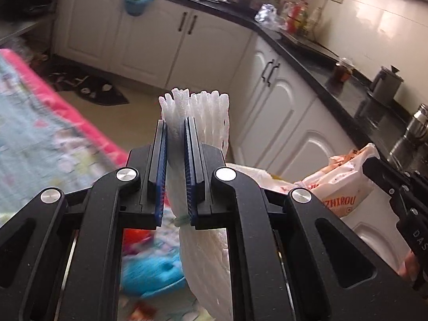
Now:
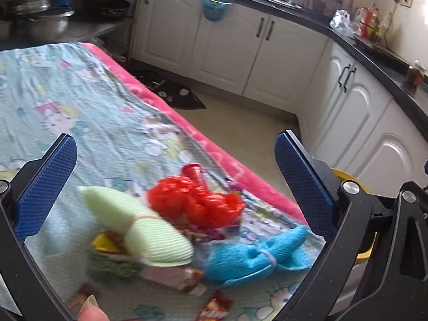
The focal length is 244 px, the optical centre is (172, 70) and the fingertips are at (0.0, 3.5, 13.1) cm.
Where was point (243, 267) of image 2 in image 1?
[156, 281]
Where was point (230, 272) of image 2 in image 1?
[146, 285]
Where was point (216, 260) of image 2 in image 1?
[131, 275]
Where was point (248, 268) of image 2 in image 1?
[162, 282]
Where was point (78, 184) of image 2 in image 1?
out of view
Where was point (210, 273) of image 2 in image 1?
[127, 286]
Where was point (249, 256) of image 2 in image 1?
[163, 269]
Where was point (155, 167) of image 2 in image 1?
[67, 184]
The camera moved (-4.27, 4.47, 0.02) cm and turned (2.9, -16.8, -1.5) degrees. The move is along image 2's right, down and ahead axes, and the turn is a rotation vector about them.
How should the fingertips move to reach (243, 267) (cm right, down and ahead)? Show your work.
Same point in image 1: (156, 281)
Lens distortion: too large to triangulate
Depth ~ 19.1 cm
Right of the camera ~ 7.7 cm
Down from the camera ~ 21.3 cm
From the fingertips = (right, down, depth) - fingertips = (7.7, 21.3, 19.1) - (0.0, 3.5, 13.1) = (7.7, 17.8, 6.0) cm
Would closing now pinch that exact spot? no
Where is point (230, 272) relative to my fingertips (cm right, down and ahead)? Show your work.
Same point in image 1: (146, 285)
Lens distortion: too large to triangulate
Depth ~ 18.8 cm
Right of the camera ~ 6.3 cm
Down from the camera ~ 21.6 cm
From the fingertips = (right, down, depth) - fingertips = (6.3, 21.6, 18.8) - (0.0, 3.5, 13.1) = (6.3, 18.1, 5.7) cm
Would closing now pinch that exact spot? no
